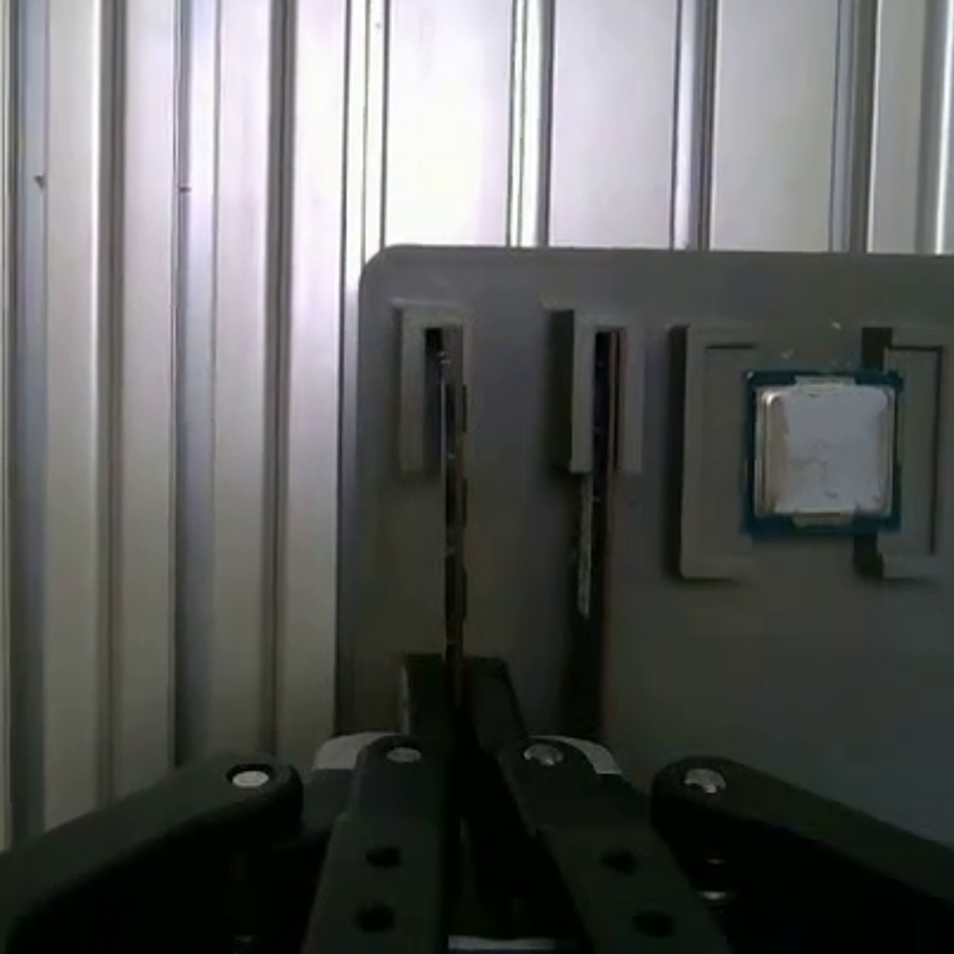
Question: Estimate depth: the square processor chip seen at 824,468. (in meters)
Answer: It's about 0.207 m away.

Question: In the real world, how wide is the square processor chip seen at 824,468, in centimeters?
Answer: Around 3.4 cm across.

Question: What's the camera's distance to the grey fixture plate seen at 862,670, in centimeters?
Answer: Approximately 22.1 cm.

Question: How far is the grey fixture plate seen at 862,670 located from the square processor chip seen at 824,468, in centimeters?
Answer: ~5.4 cm

